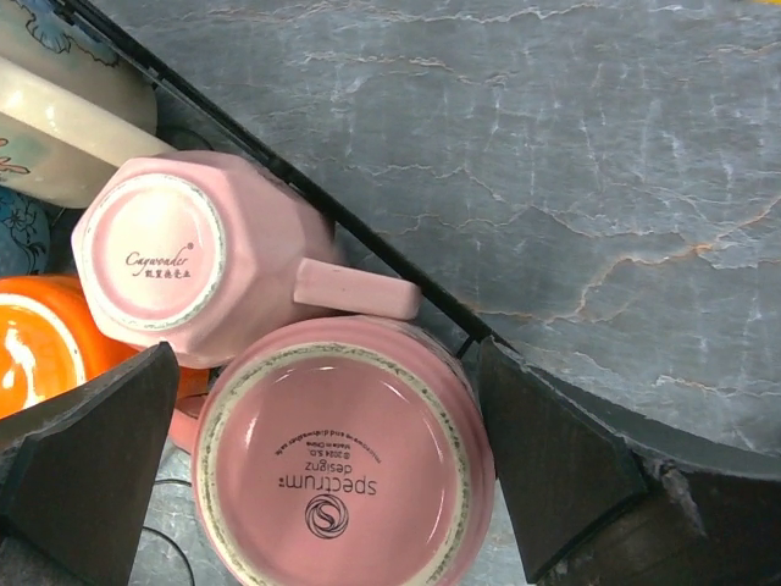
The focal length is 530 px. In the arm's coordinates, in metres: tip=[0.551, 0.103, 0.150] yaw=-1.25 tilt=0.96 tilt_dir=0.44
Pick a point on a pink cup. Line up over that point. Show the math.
Pink cup: pixel (345, 466)
Going straight down, the gripper lands at: (324, 354)
Offset right in the picture ≈ 0.008 m
Offset up in the picture ≈ -0.027 m
Picture right, in the arm's axes = (cos(yaw), sin(yaw)) = (cos(-1.25), sin(-1.25)) = (0.315, -0.949)
Picture up, in the arm's axes = (-sin(yaw), cos(yaw)) = (0.949, 0.315)
Move = offset right × picture right + offset up × picture up = 0.008 × (0.315, -0.949) + (-0.027) × (0.949, 0.315) = (-0.023, -0.016) m
Goal = tip + move = (0.551, 0.103) + (-0.023, -0.016) = (0.528, 0.087) m
Length of the move = √((-0.023)² + (-0.016)²) = 0.028 m
Lined up before moving (within 0.02 m)? 0.028 ≥ 0.02, so no
